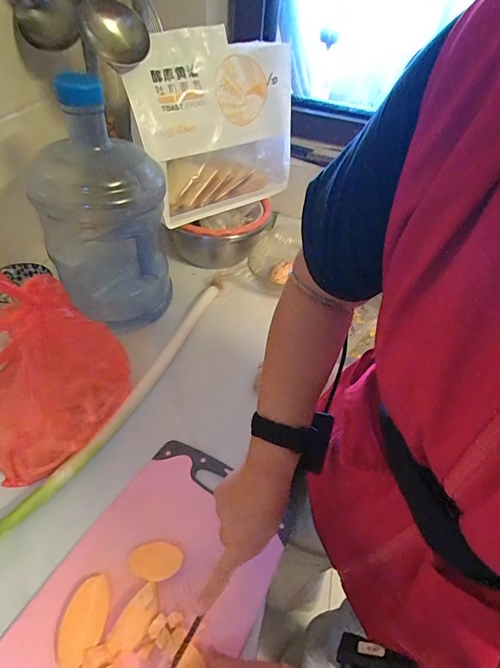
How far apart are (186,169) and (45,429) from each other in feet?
1.727

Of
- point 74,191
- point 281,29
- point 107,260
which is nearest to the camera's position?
point 74,191

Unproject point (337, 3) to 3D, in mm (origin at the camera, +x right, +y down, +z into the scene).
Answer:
(180, -679, 785)

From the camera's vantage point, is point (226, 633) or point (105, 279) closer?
point (226, 633)

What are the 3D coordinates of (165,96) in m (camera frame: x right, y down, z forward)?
(-0.149, -0.419, 0.673)

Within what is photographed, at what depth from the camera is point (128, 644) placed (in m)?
0.396

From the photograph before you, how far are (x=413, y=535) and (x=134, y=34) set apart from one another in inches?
34.82

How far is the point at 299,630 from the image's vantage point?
0.969 meters

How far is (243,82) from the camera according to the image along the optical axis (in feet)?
2.443

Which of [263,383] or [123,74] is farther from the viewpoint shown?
[123,74]

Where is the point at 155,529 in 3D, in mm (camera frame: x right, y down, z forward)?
(-119, 246, 479)

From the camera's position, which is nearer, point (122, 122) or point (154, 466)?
point (154, 466)

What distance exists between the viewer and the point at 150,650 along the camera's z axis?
396 millimetres

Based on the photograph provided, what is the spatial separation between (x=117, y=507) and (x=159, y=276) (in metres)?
0.395

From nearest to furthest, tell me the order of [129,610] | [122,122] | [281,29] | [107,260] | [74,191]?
[129,610] → [74,191] → [107,260] → [281,29] → [122,122]

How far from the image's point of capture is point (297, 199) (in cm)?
103.5

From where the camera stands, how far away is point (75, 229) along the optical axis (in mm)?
537

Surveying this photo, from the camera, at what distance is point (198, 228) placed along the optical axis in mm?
772

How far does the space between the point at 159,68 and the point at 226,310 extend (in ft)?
1.491

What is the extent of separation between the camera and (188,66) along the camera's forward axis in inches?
26.69

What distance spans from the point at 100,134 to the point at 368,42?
69.6 cm

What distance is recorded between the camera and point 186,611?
1.393 ft

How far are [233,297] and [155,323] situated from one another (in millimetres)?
170
